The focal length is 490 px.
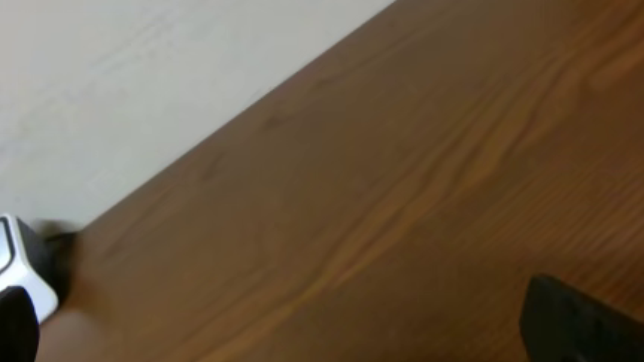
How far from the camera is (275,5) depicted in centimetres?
57.5

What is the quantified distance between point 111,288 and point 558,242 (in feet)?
1.28

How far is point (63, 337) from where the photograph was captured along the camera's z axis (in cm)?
44.4

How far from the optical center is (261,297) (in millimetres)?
355

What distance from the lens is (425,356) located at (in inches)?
10.40

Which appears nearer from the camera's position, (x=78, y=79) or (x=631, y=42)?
(x=631, y=42)

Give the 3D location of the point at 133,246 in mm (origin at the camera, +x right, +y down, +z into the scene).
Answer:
(-201, 70, 503)

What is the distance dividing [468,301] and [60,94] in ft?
1.60

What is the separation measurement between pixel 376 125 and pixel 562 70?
0.15m

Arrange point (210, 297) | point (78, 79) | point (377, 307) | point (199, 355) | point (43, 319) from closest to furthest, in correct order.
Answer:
point (377, 307)
point (199, 355)
point (210, 297)
point (43, 319)
point (78, 79)

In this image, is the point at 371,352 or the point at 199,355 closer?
the point at 371,352

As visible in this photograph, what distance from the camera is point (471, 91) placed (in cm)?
40.7

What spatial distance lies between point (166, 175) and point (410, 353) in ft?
1.35

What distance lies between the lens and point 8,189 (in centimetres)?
55.4

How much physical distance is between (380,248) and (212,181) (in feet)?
0.82

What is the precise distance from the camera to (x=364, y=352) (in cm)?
28.4

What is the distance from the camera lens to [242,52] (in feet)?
1.92

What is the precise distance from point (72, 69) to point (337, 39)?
1.075ft

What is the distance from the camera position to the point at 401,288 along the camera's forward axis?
30.2 cm

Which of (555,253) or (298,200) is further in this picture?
(298,200)

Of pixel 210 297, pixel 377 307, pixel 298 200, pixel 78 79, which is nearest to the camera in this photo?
pixel 377 307

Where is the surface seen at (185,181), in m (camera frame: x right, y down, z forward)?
(-0.159, 0.000, 0.552)

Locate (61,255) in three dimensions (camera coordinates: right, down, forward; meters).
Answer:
(-0.322, 0.093, 0.573)
